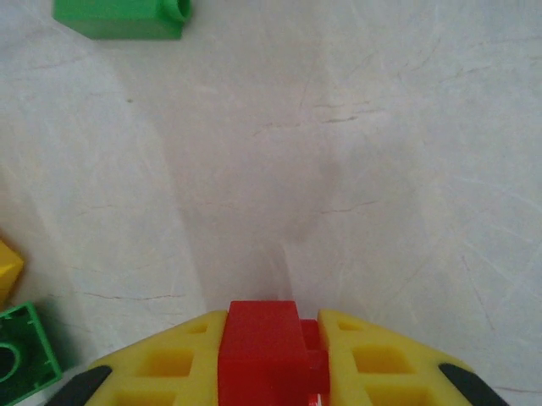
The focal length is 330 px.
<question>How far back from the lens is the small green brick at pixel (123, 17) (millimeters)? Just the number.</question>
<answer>99</answer>
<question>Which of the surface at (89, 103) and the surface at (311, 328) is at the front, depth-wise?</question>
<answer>surface at (311, 328)</answer>
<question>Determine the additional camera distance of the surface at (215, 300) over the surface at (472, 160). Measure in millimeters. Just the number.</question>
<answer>24</answer>
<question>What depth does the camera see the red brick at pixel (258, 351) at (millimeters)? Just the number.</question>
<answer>71</answer>
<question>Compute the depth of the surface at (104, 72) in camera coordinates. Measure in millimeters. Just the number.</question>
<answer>120</answer>
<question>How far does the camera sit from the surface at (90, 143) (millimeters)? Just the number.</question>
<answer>123</answer>
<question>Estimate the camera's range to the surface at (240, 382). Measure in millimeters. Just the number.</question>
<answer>69</answer>
